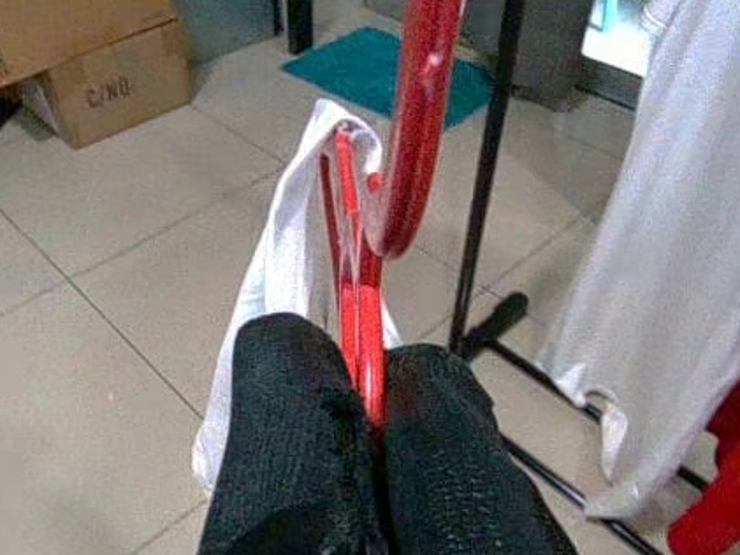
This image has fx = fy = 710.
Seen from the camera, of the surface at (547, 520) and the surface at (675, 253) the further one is the surface at (675, 253).
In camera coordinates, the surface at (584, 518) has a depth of 97.3 cm.
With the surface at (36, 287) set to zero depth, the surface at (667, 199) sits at -47.5 cm.
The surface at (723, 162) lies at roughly 69.1 cm from the camera.
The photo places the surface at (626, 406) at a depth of 100.4 cm.
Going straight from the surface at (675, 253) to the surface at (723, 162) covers 14.2 cm.
